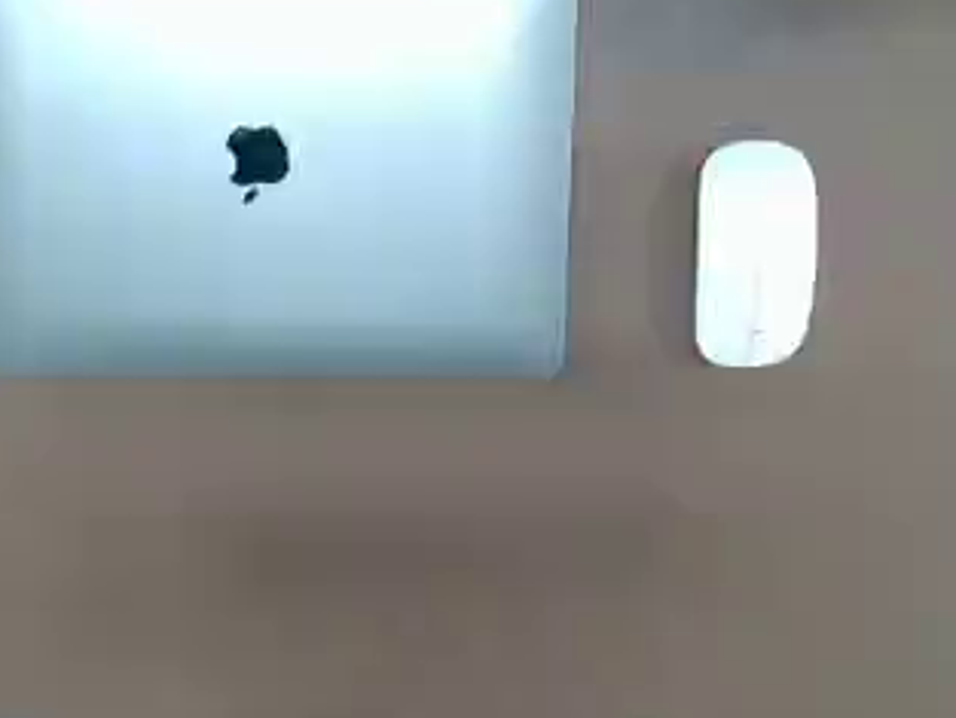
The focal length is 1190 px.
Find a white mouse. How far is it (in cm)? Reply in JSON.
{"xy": [758, 184], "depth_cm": 57.7}
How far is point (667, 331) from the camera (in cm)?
60.3
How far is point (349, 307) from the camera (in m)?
0.59
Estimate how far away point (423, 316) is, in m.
0.59
